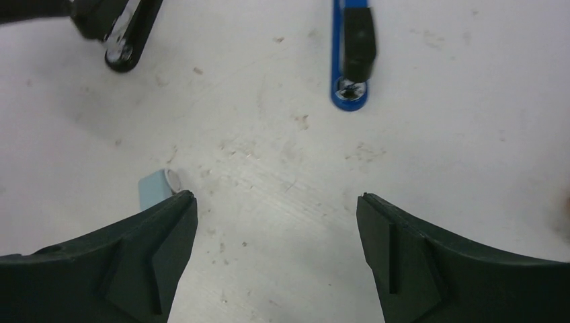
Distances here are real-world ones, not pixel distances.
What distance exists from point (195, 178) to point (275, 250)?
0.102 metres

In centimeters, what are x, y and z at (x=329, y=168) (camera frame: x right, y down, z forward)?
(4.3, 0.7, 27.3)

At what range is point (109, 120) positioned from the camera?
0.303 m

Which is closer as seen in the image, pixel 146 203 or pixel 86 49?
pixel 146 203

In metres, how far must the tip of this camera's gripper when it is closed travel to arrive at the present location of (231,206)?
0.132

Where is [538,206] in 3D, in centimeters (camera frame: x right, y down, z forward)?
(22.2, 4.0, 25.0)

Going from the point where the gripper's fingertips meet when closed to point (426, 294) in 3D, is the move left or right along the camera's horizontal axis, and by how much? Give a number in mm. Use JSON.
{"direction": "right", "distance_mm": 43}

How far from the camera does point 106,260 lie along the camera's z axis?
7.2 centimetres

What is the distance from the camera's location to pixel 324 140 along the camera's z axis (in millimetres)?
280

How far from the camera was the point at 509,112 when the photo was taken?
0.272m

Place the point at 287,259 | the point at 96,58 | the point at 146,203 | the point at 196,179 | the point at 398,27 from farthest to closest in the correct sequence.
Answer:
1. the point at 96,58
2. the point at 398,27
3. the point at 196,179
4. the point at 287,259
5. the point at 146,203

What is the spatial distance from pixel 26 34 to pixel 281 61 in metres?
0.306

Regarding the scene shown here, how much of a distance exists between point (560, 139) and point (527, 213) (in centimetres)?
7.8

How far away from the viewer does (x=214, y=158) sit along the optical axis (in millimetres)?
284

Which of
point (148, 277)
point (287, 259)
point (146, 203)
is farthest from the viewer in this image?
point (287, 259)

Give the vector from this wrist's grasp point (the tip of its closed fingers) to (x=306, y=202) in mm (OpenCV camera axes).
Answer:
(25, 19, 117)

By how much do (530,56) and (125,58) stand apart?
1.369ft

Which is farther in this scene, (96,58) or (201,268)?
(96,58)

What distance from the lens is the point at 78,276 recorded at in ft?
0.204

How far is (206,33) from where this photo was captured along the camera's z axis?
1.052 ft

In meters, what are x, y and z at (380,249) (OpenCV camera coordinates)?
(0.039, 0.035, 0.116)

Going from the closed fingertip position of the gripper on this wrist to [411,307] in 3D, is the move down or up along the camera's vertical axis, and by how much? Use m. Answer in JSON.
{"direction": "down", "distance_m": 0.027}

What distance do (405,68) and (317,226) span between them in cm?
17.9

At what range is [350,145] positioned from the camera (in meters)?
0.277

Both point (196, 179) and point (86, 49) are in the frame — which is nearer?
point (196, 179)

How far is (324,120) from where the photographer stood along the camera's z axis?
0.935 feet

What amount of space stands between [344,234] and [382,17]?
0.229 metres
